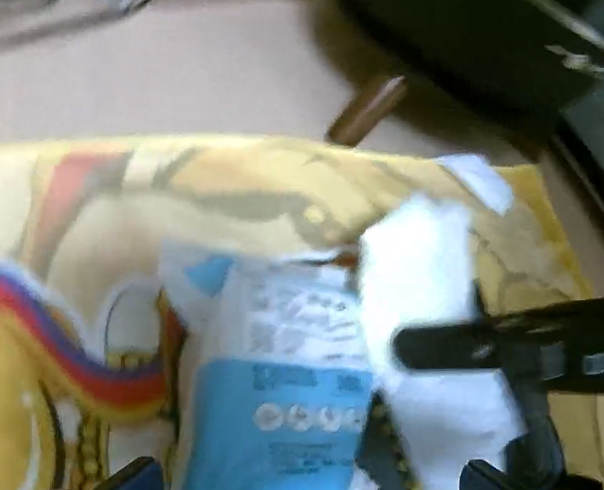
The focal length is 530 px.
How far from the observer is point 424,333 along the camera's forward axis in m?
0.194

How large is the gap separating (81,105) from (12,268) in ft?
0.368

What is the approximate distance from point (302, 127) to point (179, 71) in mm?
84

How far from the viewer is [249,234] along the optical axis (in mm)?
250

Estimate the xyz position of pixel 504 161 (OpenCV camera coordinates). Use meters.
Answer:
(0.160, -0.072, 0.401)

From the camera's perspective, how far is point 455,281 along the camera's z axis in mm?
204

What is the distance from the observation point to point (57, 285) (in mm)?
196

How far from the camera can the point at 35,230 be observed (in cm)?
20.6

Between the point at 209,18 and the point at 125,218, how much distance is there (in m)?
0.205

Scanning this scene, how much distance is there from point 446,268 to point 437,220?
0.87 inches

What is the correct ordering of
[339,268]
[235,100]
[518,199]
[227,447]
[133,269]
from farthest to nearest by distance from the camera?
[518,199]
[235,100]
[339,268]
[133,269]
[227,447]

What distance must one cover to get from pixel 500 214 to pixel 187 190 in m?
0.214

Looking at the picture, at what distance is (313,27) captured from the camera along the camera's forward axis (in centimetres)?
41.0

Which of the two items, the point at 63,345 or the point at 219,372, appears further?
the point at 63,345

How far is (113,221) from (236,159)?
0.079m

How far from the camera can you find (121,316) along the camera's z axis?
199 millimetres

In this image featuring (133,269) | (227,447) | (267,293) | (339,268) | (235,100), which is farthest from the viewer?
(235,100)

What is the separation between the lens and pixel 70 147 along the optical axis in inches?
9.40

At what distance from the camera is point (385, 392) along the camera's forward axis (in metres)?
0.205

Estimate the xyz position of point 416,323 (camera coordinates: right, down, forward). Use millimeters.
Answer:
(44, 30, 201)

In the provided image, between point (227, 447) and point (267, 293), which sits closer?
point (227, 447)

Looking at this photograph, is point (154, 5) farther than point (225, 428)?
Yes

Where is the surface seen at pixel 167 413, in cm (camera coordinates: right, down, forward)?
(-5.0, 6.1, 18.4)
